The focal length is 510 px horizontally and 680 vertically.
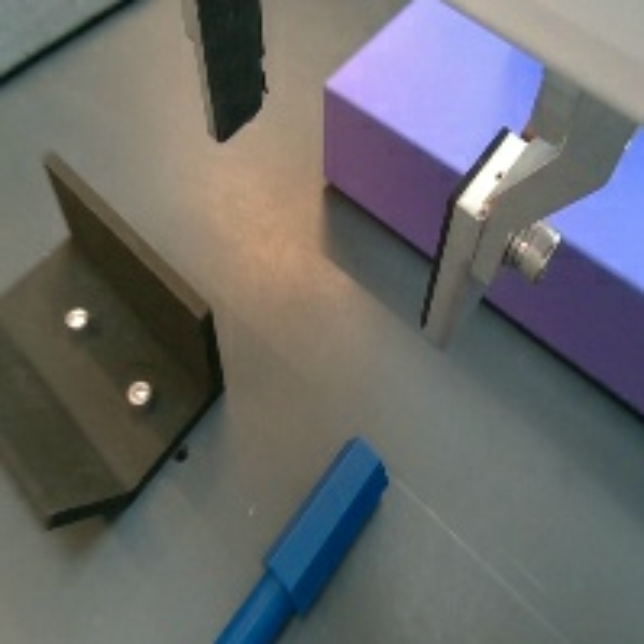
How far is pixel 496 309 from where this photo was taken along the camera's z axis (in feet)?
0.902

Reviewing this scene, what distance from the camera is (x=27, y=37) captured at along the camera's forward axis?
1.199ft

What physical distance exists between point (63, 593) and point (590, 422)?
24.2 centimetres

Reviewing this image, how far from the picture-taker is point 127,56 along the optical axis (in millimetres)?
379

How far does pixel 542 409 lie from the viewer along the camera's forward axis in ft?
0.812

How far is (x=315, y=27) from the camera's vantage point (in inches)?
15.80

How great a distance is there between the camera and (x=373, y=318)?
270 mm

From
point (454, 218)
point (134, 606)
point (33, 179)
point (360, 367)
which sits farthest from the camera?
point (33, 179)

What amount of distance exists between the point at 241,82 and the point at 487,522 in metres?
0.169

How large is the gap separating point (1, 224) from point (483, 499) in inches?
11.54

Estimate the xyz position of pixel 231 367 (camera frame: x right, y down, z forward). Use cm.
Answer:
(-4.6, 1.7, 25.4)

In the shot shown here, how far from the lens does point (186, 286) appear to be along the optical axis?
214 mm

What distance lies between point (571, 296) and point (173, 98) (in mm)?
275

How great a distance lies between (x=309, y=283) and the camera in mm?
280

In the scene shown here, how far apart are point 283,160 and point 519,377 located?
0.174 meters

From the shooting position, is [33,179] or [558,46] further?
[33,179]

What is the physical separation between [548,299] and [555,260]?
0.018 meters

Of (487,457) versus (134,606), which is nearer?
(134,606)

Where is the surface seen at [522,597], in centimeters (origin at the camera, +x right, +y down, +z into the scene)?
(8.1, 8.4, 20.8)

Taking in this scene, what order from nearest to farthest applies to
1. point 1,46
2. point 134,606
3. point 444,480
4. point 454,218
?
point 454,218 → point 134,606 → point 444,480 → point 1,46

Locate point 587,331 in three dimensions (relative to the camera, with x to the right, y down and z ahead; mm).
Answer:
(124, 3, 240)

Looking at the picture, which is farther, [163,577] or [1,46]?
[1,46]

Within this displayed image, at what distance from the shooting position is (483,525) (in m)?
0.220
